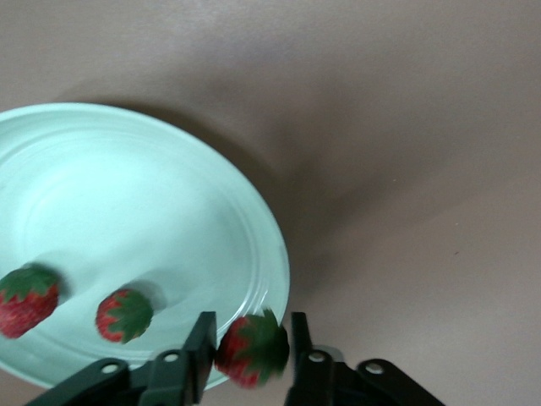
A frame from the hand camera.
Based on the photo, is the small red strawberry at (252, 353) narrow enough to grip with fingers that open to 0.083 metres?
A. Yes
B. No
A
Which way must the small red strawberry at (252, 353) move to reach the plate at (115, 199), left or right?
A. right
B. left
B
can you tell me if the plate at (115, 199) is down or up from the small red strawberry at (252, 353) in the picture?
A. up
B. down
A
